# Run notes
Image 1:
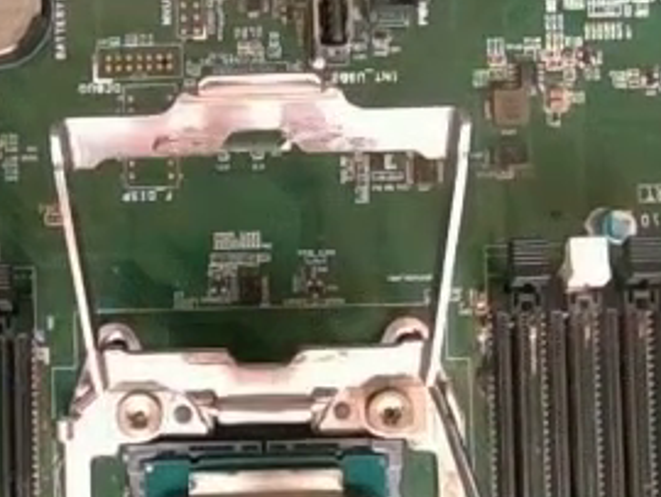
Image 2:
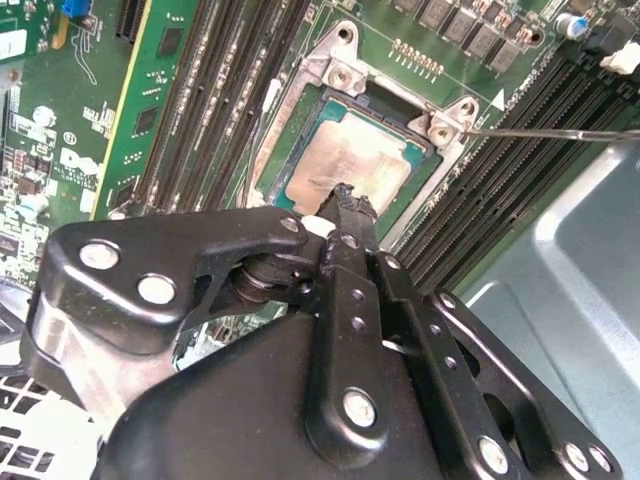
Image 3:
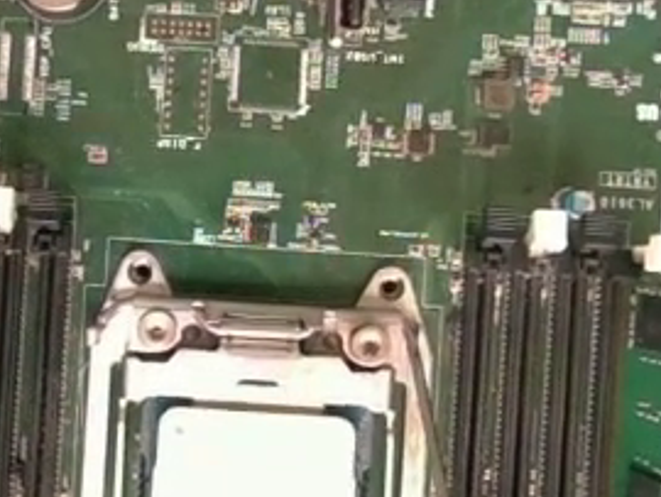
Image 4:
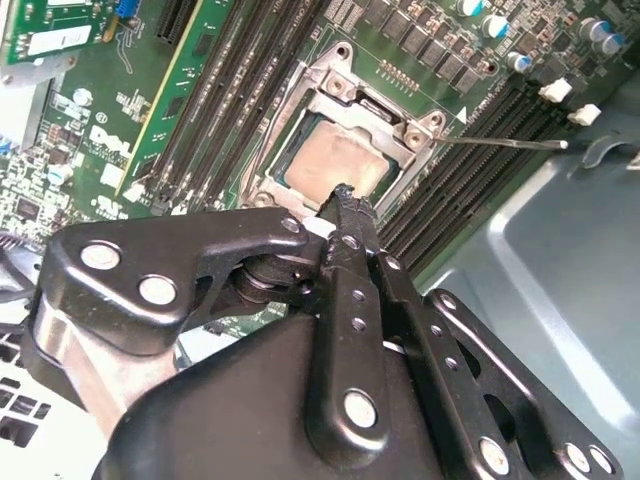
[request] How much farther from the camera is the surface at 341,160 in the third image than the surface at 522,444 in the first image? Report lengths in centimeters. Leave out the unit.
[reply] 2.9
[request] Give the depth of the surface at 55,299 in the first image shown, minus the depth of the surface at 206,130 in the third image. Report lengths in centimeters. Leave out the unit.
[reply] -3.2
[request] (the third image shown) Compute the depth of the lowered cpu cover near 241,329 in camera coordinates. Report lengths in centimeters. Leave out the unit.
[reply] 21.1
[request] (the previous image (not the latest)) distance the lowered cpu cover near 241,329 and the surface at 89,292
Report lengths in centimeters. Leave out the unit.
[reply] 3.5
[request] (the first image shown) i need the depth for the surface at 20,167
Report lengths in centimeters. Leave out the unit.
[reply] 18.3
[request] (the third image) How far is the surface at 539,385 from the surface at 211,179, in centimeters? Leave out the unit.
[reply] 8.5
